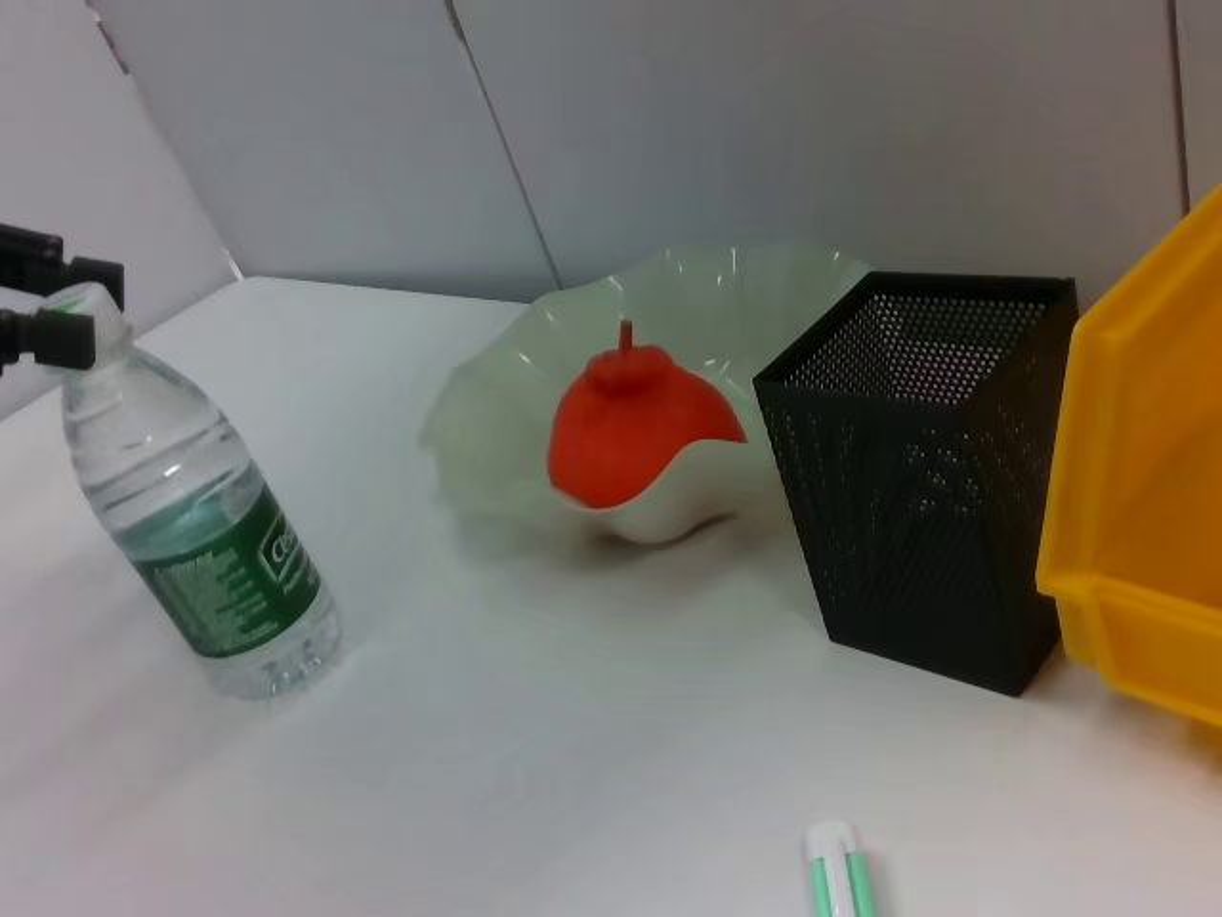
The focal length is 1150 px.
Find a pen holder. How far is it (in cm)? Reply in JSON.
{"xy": [909, 409], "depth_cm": 32.2}
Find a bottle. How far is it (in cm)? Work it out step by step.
Location: (167, 472)
Opposite edges: (49, 298), (305, 681)
Size in the image = sqrt((305 - 49)^2 + (681 - 298)^2) = 461 px
Physical size ≈ 18.3 cm
Distance = focal length * physical size / size in the image = 1150 * 18.3 / 461 = 45.7 cm
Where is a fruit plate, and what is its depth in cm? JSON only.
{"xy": [722, 306], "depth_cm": 58.1}
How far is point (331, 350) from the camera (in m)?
0.81
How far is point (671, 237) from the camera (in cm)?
66.9
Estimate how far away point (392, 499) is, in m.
0.60
